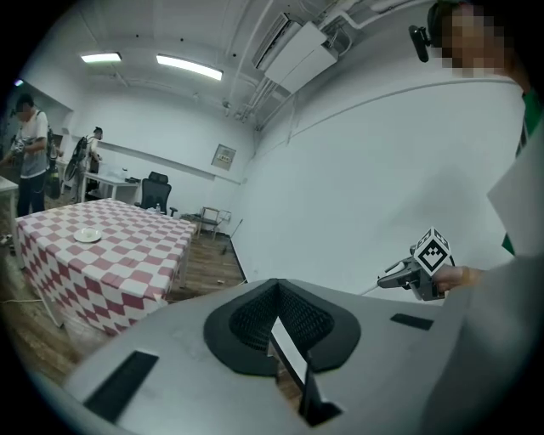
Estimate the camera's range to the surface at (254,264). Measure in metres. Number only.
1.56
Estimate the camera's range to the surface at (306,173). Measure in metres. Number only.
1.14
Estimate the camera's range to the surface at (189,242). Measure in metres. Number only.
0.82
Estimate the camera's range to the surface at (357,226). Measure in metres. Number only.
0.63
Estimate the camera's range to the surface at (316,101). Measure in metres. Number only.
1.27
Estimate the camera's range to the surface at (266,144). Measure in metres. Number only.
2.47
